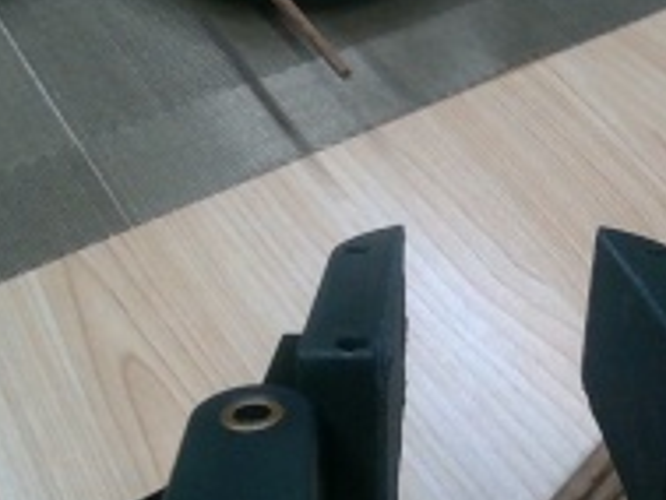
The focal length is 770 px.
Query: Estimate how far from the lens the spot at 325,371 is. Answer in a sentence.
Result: The spot at 325,371 appears at a camera distance of 7.4 cm.
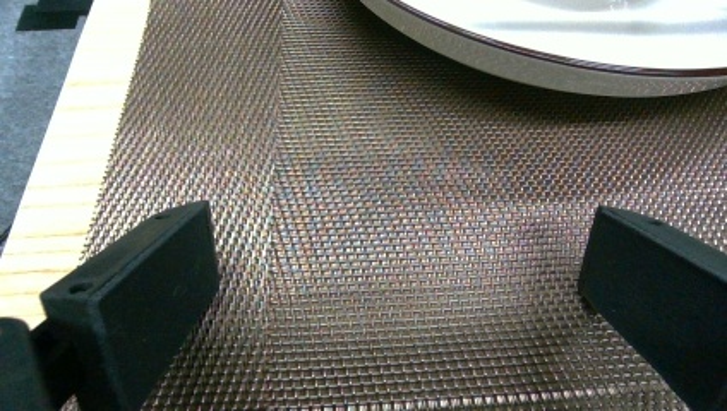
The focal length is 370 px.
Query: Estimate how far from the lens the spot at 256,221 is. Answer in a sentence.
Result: The spot at 256,221 appears at a camera distance of 10.6 cm.
